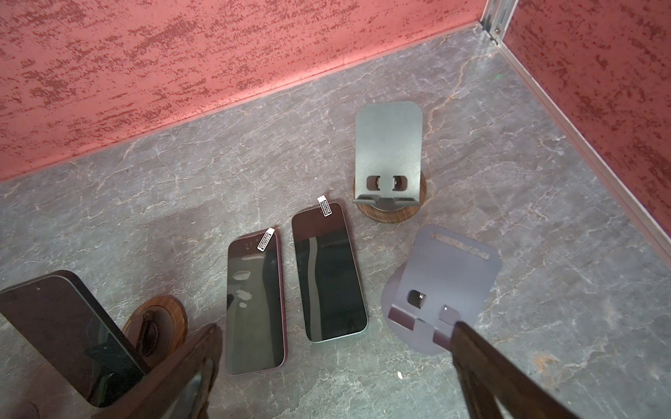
hand lateral shift for the wood-base stand at 156,318 - left 219 millimeters
the purple stand at 446,287 offset from gripper (L/R) - right 91 millimeters
TCP approach offset of the purple stand at 446,287 - 74 millimeters
